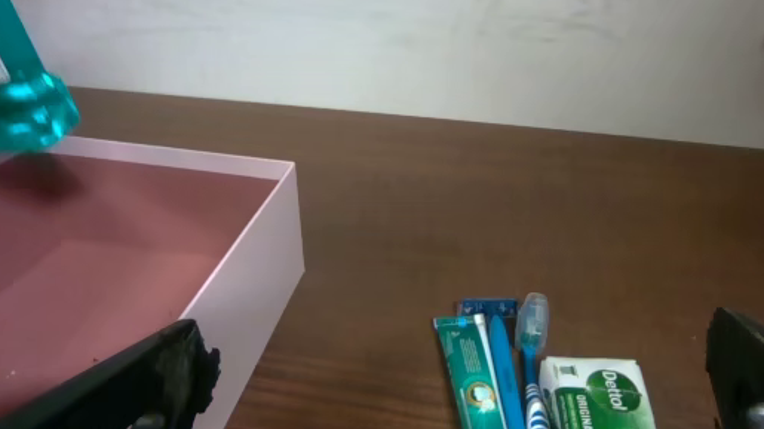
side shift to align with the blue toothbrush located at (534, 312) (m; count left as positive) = -0.062
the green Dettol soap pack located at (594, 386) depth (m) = 0.251
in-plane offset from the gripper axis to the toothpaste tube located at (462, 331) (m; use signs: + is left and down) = (-0.015, 0.150)
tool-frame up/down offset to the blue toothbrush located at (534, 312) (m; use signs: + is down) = 0.139
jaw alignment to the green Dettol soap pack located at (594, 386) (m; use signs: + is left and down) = (-0.082, 0.137)
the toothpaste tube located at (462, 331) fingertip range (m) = 0.222
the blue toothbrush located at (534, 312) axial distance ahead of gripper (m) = 0.170
